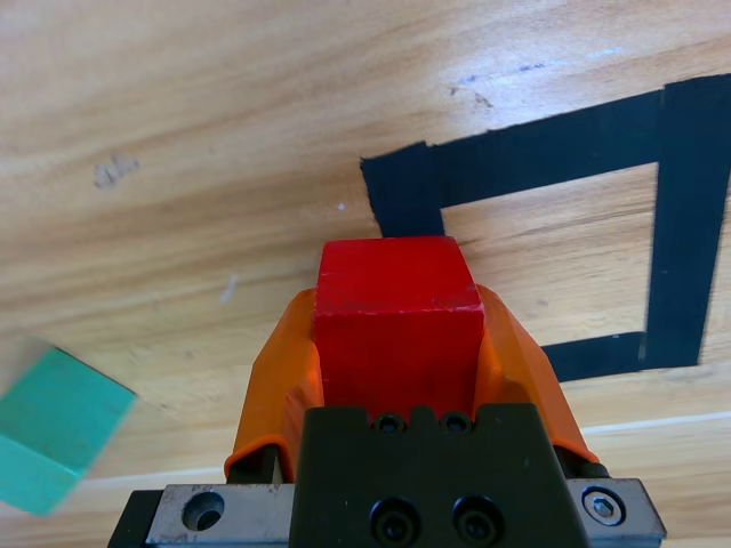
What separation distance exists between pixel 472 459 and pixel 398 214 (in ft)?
0.282

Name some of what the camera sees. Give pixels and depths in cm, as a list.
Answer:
- cube [394,316]: 10.3 cm

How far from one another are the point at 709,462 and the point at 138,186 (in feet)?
0.821

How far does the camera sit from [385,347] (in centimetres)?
10.7

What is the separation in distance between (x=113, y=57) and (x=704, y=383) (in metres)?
0.226

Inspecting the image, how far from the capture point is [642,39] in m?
0.111

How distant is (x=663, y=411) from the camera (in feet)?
0.580

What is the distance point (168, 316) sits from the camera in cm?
17.0

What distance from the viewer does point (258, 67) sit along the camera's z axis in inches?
4.78

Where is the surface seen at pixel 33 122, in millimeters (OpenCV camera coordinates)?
(-100, -47, 134)

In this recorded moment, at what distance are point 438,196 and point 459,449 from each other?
0.084m

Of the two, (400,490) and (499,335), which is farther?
(499,335)

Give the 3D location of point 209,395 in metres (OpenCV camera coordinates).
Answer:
(-0.066, 0.050, 0.191)

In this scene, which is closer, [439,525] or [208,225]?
[439,525]

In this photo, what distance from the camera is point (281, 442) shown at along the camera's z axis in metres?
0.087

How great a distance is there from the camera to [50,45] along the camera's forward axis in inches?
4.81

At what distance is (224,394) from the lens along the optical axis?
190mm

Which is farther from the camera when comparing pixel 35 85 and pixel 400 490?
pixel 35 85
